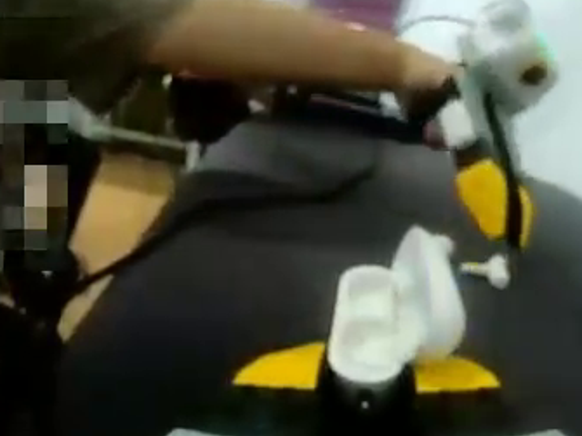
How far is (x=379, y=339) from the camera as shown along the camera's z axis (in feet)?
0.30

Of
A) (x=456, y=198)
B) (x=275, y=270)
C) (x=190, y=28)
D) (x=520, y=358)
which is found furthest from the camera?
(x=456, y=198)

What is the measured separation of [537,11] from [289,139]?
873 millimetres

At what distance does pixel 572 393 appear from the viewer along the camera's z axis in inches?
4.36

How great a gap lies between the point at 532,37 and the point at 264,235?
0.24 m

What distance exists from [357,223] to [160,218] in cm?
13.5

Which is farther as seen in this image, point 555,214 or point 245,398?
point 555,214

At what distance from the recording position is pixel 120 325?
125mm

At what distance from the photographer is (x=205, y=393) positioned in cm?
10.6

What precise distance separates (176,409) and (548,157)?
93.4cm

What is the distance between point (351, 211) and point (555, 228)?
0.868ft

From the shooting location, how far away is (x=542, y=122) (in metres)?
0.75

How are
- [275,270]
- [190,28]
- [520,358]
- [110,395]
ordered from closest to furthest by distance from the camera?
[110,395]
[520,358]
[275,270]
[190,28]

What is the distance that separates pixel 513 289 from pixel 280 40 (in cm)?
26.6

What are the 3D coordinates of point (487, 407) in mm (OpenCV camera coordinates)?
(41, 44, 66)

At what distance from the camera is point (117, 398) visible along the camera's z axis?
94mm

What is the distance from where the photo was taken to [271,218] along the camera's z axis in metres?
0.24

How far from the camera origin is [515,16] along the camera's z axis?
0.21 meters

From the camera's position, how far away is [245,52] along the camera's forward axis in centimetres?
29.2

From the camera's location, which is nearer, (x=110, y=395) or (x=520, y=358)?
(x=110, y=395)

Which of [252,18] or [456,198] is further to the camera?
[456,198]

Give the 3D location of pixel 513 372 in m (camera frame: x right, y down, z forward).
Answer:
(0.091, 0.070, 0.127)

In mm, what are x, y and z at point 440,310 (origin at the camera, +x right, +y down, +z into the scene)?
(36, 24, 84)
